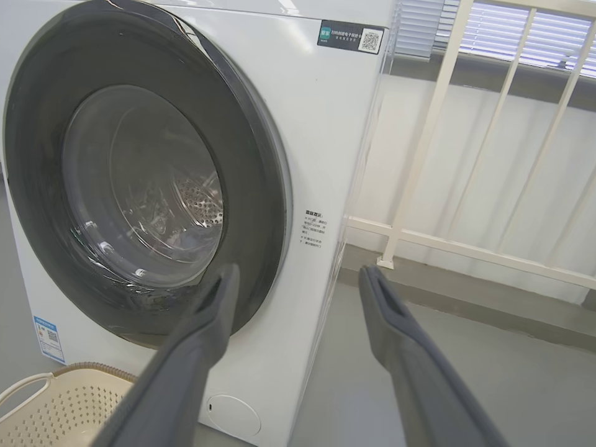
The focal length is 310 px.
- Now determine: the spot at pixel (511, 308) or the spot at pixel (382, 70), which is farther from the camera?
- The spot at pixel (511, 308).
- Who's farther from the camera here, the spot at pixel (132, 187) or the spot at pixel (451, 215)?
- The spot at pixel (451, 215).
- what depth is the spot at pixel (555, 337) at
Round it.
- 113 cm.
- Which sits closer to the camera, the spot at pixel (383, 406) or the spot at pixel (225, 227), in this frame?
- The spot at pixel (225, 227).
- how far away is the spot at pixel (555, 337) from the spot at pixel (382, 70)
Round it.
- 131 cm.
